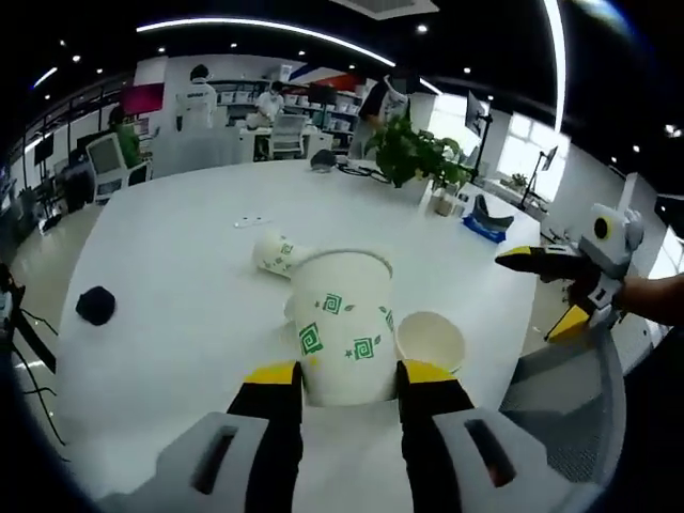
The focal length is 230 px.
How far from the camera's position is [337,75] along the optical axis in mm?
4614

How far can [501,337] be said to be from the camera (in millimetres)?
320

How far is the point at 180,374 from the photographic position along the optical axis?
18.3 cm

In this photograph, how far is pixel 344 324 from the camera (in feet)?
0.333

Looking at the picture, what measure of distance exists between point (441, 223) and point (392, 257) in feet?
1.097

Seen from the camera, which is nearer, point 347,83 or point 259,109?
point 259,109

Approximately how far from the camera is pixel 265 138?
8.203 feet

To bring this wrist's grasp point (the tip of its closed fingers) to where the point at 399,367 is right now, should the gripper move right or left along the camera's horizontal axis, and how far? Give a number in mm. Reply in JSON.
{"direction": "right", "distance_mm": 29}

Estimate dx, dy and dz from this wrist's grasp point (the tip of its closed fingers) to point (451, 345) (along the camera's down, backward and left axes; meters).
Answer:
(0.036, -0.063, -0.102)

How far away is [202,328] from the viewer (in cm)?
24.5

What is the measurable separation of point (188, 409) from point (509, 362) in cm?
45.6

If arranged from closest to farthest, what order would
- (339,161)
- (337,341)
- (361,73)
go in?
(337,341) → (339,161) → (361,73)

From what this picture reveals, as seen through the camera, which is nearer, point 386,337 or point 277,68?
point 386,337

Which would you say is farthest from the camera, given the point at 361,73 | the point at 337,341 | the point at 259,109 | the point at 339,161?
the point at 361,73

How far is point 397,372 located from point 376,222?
1.720 feet

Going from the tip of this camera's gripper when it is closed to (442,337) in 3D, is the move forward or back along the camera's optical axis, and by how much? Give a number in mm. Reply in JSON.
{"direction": "forward", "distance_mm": 73}

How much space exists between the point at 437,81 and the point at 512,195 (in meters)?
3.568

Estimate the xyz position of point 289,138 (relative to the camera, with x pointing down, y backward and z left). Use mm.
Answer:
(-1530, -2607, 763)

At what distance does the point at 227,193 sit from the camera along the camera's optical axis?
1.994ft

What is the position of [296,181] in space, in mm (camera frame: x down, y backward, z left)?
(-274, -789, 188)

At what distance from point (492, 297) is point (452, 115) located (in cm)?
593.8

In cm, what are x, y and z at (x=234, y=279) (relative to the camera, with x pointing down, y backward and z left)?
(3.9, -33.3, 18.3)

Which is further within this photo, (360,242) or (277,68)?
(277,68)

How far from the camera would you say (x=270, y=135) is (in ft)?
8.009

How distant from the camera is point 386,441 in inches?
6.90

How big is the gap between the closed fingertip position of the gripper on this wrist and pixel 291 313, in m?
0.146

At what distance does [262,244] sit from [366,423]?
0.926 feet
